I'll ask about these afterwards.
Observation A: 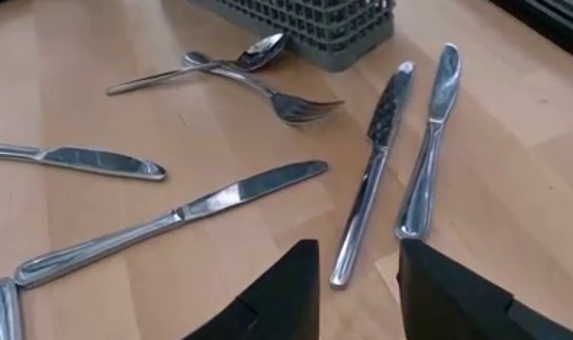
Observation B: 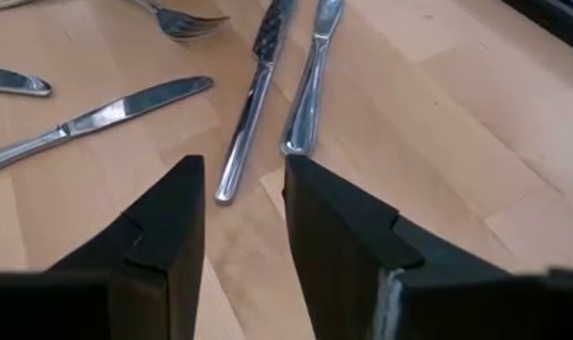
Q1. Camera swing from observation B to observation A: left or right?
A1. Left

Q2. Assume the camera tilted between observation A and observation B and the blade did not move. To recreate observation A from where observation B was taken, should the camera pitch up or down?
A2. Up

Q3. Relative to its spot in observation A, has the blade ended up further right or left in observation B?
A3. Left

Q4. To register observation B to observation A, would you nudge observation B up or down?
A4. Down

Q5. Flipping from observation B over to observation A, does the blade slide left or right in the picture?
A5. Right

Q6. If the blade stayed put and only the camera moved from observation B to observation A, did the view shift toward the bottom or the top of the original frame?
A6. The top

